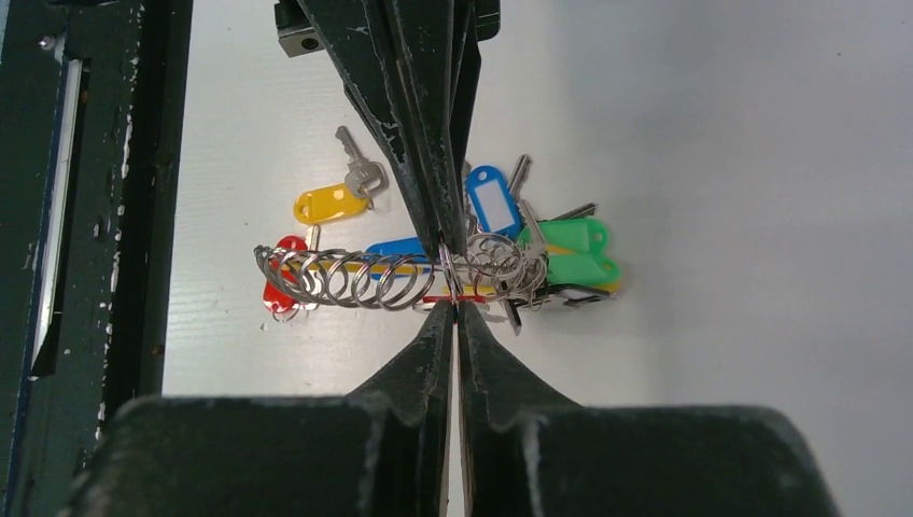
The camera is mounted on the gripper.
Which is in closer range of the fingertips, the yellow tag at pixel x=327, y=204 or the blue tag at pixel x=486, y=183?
the blue tag
